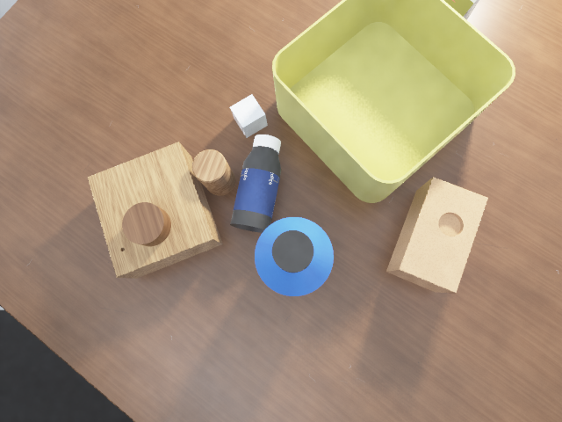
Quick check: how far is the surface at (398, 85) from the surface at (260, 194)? 8 inches
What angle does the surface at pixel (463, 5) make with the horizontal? 59 degrees
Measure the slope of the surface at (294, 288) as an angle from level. 55 degrees
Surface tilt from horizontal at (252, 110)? 0 degrees
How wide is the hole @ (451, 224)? 1 inch
